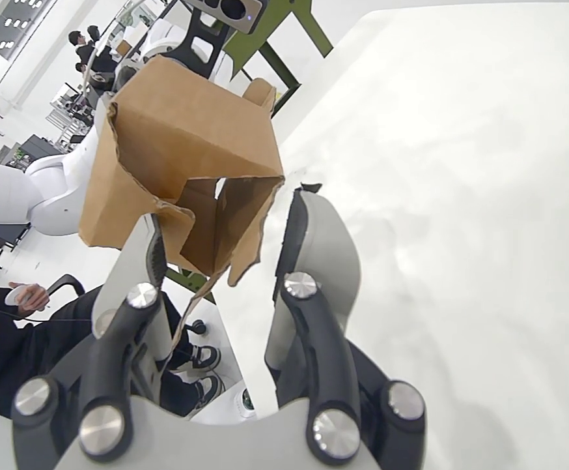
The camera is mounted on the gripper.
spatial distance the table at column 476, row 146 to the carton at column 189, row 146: 0.35 m
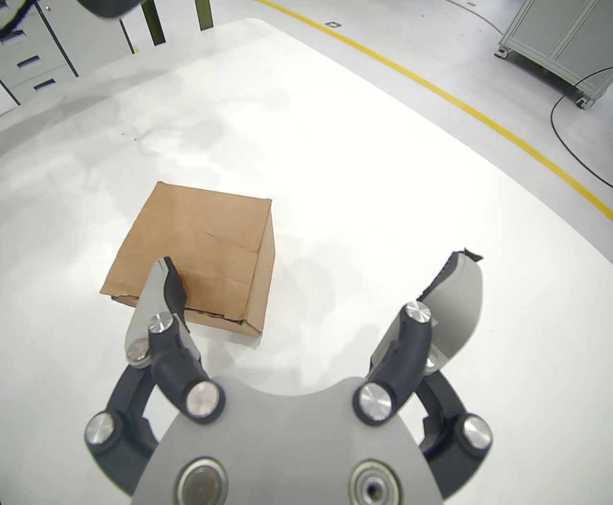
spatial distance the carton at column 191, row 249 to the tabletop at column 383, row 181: 0.23 m
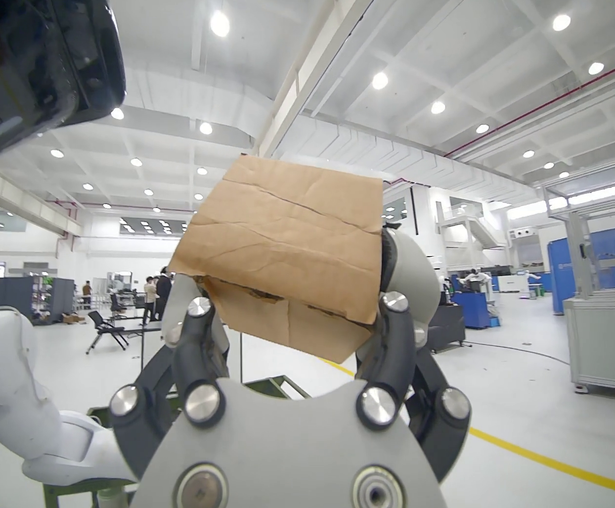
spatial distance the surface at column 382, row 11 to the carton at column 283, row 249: 3.88 m
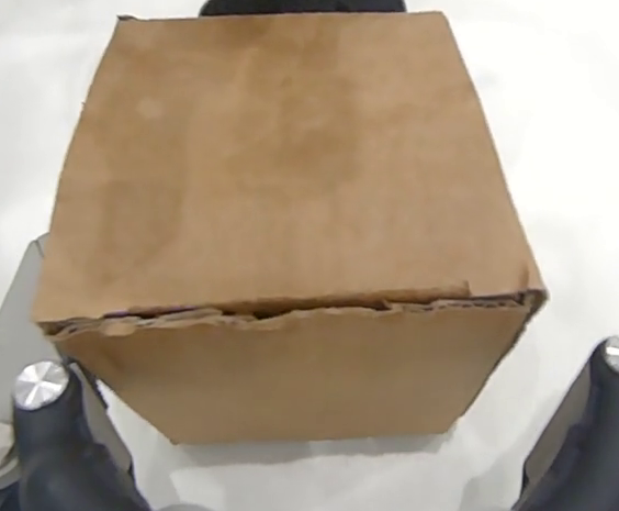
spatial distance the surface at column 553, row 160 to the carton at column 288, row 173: 0.15 m
